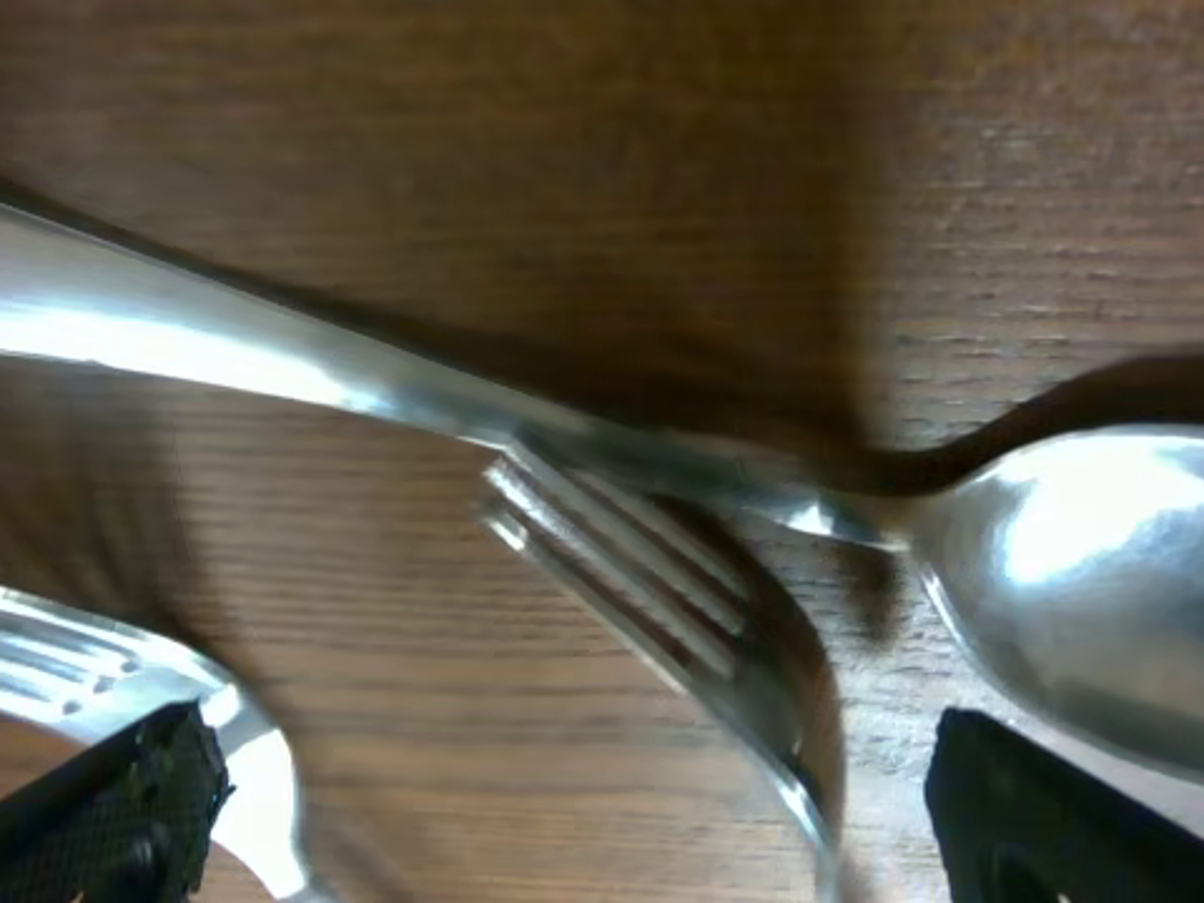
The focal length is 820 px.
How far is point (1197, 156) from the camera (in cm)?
8.0
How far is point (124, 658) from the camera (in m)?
0.111
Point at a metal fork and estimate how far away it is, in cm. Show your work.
Position in the image: (701, 618)
Edges: (665, 681), (774, 584)
Apparent size = √((774 - 665)² + (681 - 584)²) = 146 px
True size ≈ 1.9 cm
Depth = focal length · true size / apparent size = 820 · 1.9 / 146 = 10.7 cm
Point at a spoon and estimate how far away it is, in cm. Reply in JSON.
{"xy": [1140, 563], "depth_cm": 9.6}
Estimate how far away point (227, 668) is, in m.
0.117
